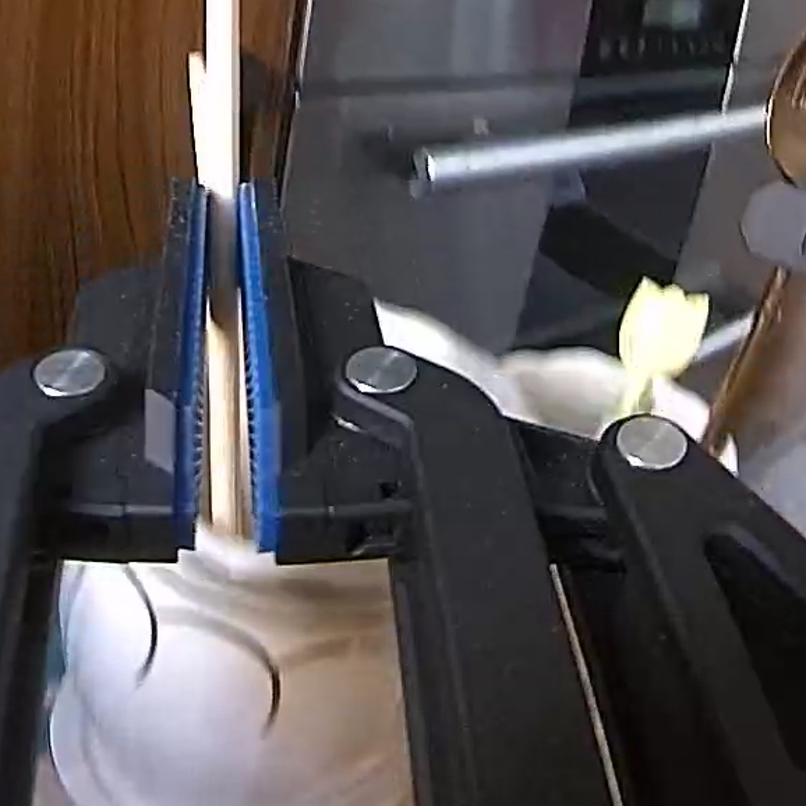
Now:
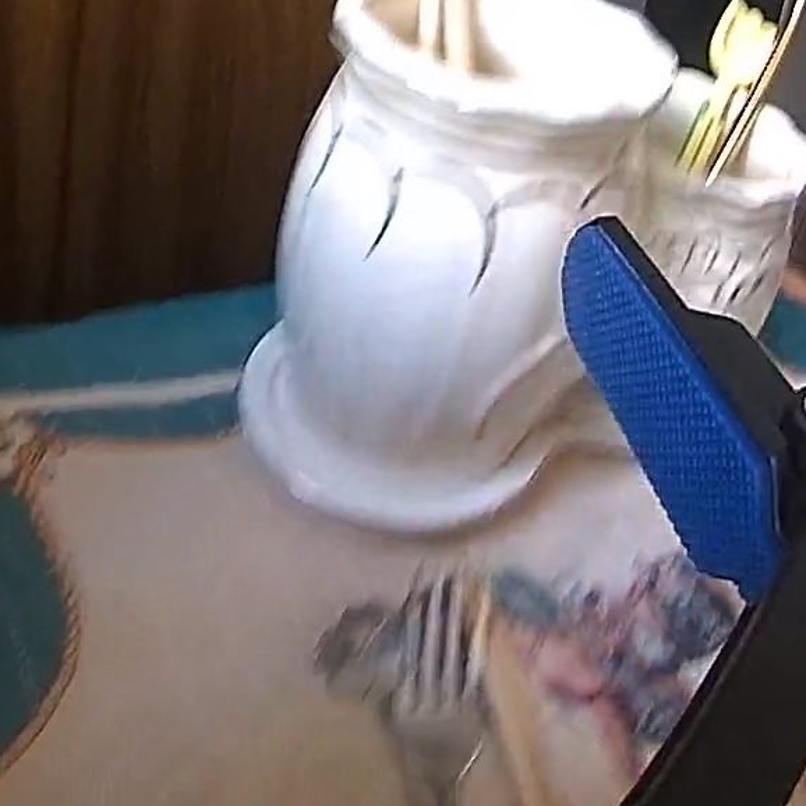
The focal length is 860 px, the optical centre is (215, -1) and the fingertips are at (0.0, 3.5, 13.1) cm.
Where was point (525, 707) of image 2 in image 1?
out of view
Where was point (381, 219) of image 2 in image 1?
[145, 652]
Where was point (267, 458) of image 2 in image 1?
out of view
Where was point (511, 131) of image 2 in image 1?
[285, 598]
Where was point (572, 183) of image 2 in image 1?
[365, 637]
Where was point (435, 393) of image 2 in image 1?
[238, 797]
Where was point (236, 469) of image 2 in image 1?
[55, 803]
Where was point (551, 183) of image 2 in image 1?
[340, 641]
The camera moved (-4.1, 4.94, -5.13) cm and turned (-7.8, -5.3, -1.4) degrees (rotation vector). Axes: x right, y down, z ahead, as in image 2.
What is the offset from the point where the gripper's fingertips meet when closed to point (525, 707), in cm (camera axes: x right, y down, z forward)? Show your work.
In image 1: out of view, so can't triangulate
Estimated depth ≈ 15.8 cm
Right of the camera ≈ 8.2 cm
Down from the camera ≈ 18.8 cm
Offset = (right, down, depth) − fingertips = (8.2, 18.8, 15.8) − (0.0, 3.5, 13.1) = (8.2, 15.3, 2.7) cm
Would the fingertips close on that exact spot? no
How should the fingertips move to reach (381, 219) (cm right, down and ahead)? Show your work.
In image 1: (145, 652)
Lens distortion: too large to triangulate
Estimated depth ≈ 18.5 cm
Right of the camera ≈ 3.7 cm
Down from the camera ≈ 4.9 cm
Offset = (right, down, depth) − fingertips = (3.7, 4.9, 18.5) − (0.0, 3.5, 13.1) = (3.7, 1.4, 5.4) cm
Would the fingertips close on that exact spot? no
